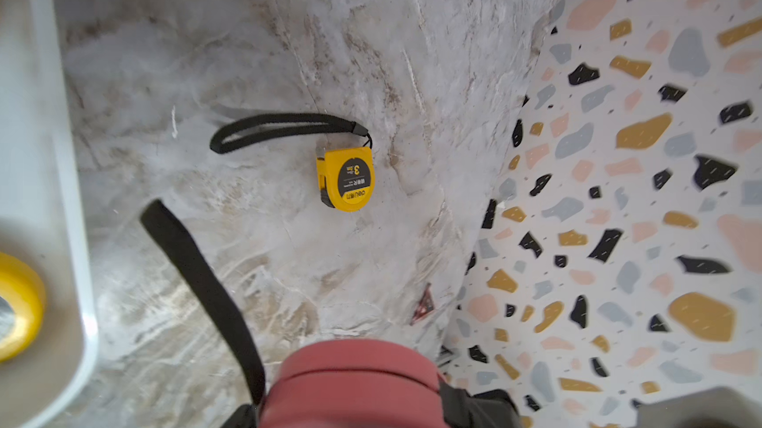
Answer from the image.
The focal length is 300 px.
<question>How far would the fingers have to move in a straight line to touch the long strap at (316,123)?
[A] 5.0 centimeters [B] 13.5 centimeters [C] 8.2 centimeters [D] 22.4 centimeters</question>
<answer>D</answer>
<question>Compute the distance from the fingertips to the yellow tape measure at (346,167).
[A] 47.0 centimeters [B] 13.7 centimeters [C] 31.2 centimeters [D] 20.6 centimeters</question>
<answer>D</answer>
